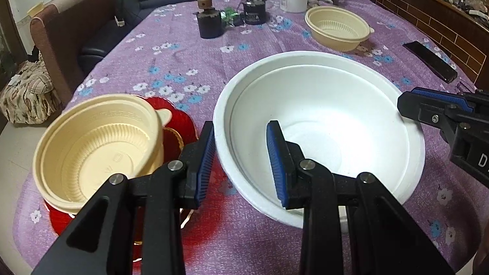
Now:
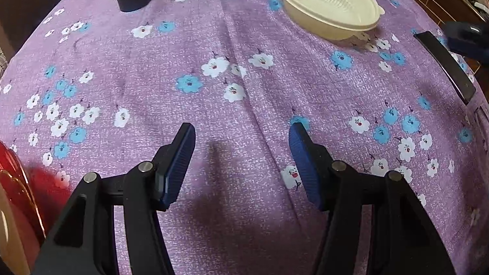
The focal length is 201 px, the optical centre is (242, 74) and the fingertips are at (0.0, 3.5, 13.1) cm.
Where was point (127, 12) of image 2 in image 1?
[208, 38]
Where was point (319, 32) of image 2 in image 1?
[334, 46]
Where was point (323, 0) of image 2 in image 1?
[336, 29]
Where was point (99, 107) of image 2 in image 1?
[209, 85]
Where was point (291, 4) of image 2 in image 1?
[316, 32]
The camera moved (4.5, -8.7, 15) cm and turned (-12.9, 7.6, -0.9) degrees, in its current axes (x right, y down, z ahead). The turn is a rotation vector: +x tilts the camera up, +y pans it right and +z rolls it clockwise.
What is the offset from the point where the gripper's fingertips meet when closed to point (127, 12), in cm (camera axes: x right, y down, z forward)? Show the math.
Match in image 1: (208, 38)
Lens distortion: too large to triangulate
Depth ≈ 26.6 cm
Right of the camera ≈ -17.9 cm
Down from the camera ≈ -9.7 cm
From the fingertips = (right, down, depth) − fingertips = (-17.9, -9.7, 26.6) − (0.0, 3.5, 13.1) = (-17.9, -13.2, 13.5) cm
Between the fingers? no
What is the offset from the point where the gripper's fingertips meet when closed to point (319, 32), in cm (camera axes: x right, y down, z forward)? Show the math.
Match in image 1: (334, 46)
Lens distortion: small
Without the rotation = (334, 46) rotated by (12.9, -7.6, 0.9) degrees = (308, 2)
Disparity in y = 2 − 32 = -30 px
Pixels from centre = 2 − 74 = -72 px
Depth = (focal length × move down − pixels from centre × move ahead) / disparity = (201 × (-8.7) − (-72) × 15) / (-30) = (-1748.7 − (-1080)) / (-30) = -668.7 / (-30) = 22.3 cm
Right of the camera ≈ 9.2 cm
Down from the camera ≈ -5.0 cm
From the fingertips = (right, down, depth) − fingertips = (9.2, -5.0, 22.3) − (0.0, 3.5, 13.1) = (9.2, -8.5, 9.2) cm
Between the fingers? no
